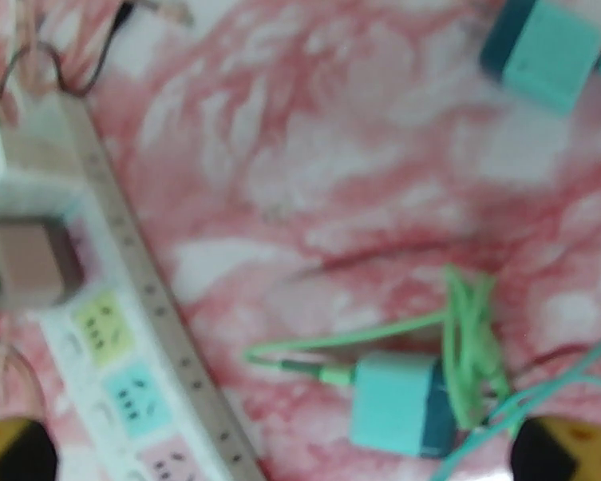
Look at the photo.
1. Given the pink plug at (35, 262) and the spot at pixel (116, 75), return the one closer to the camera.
The pink plug at (35, 262)
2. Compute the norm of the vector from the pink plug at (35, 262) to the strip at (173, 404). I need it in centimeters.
~10.1 centimeters
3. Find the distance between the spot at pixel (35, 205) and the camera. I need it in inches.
~9.9 inches
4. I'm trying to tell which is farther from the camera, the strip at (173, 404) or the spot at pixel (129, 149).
The spot at pixel (129, 149)
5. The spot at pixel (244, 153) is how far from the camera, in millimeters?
~265 millimeters
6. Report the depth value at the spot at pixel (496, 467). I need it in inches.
~8.4 inches
